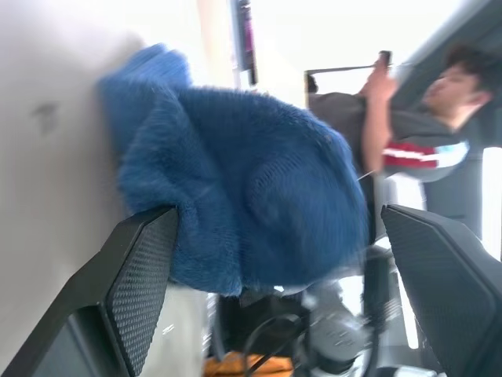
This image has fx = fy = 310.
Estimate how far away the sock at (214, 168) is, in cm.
10.1
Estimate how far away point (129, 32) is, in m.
0.140
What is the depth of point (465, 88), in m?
0.932
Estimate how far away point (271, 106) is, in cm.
9.8
